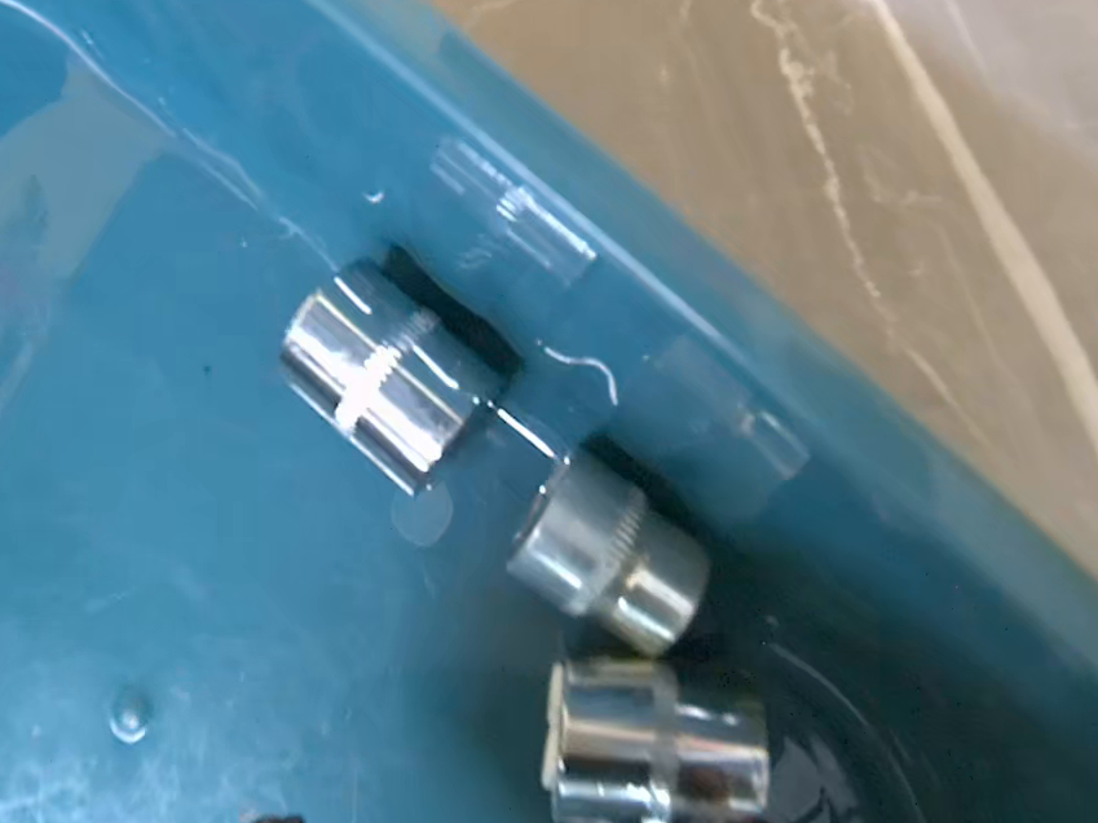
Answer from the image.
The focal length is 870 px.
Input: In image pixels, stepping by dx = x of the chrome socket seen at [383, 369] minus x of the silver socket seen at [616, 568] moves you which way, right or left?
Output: Left
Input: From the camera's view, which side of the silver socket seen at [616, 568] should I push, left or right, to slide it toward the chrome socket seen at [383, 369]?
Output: Right
